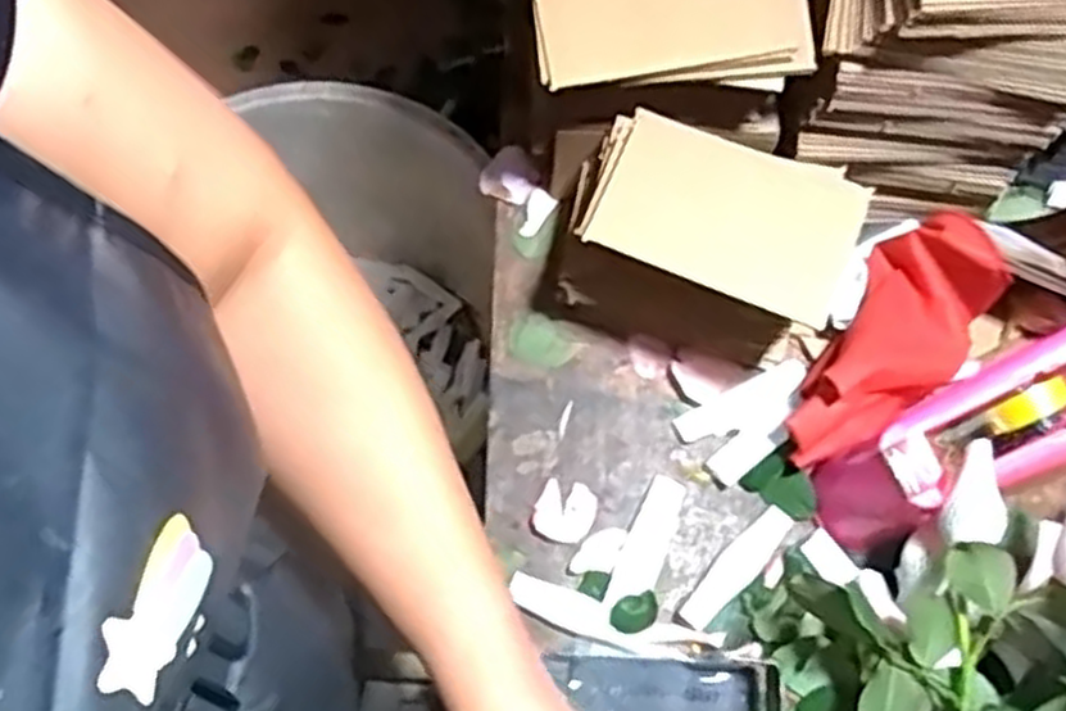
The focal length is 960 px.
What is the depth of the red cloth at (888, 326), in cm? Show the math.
Endpoints: (961, 214), (810, 470)
Real size ≈ 18.4 cm
Size in pixels = √((961 - 810)² + (470 - 214)²) = 297 px
Depth = focal length · real size / size in pixels = 960 · 18.4 / 297 = 59.5 cm
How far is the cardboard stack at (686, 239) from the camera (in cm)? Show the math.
Endpoints: (567, 207), (837, 292)
Real size ≈ 17.7 cm
Size in pixels = √((837 - 567)² + (292 - 207)²) = 283 px
Depth = focal length · real size / size in pixels = 960 · 17.7 / 283 = 60.0 cm
